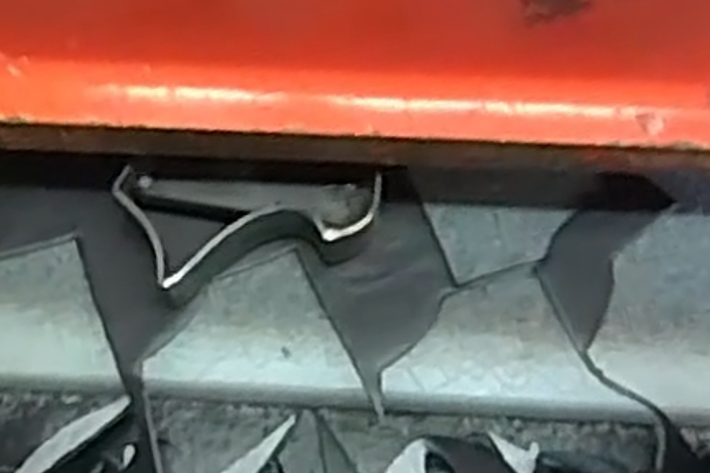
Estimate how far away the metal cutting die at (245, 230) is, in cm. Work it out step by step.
Edge pixels: (110, 193), (382, 203)
True size: about 11.9 cm
Size in pixels = sqrt((382 - 110)^2 + (203 - 193)^2) = 272 px
Focal length: about 1120 px
Distance from the camera = focal length * true size / size in pixels = 1120 * 11.9 / 272 = 49.0 cm
